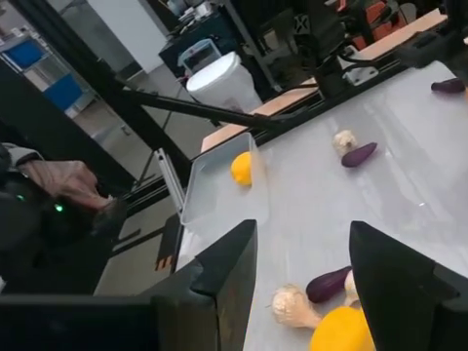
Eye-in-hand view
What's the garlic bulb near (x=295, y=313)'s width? About 3.9 cm.
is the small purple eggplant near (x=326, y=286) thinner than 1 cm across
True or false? false
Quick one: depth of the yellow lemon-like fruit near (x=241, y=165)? About 53.5 cm from the camera.
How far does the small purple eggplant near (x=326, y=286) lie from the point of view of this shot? The camera is 33.5 cm from the small purple eggplant near (x=326, y=286).
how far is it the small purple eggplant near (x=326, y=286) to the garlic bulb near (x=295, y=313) It's about 4.3 cm.
